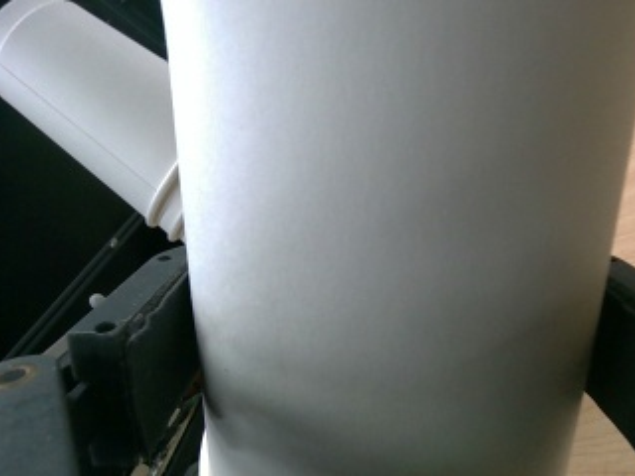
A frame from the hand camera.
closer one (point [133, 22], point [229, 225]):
point [229, 225]
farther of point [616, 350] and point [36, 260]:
point [36, 260]
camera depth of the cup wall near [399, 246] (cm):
5.4
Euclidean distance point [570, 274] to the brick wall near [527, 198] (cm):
Not in frame.
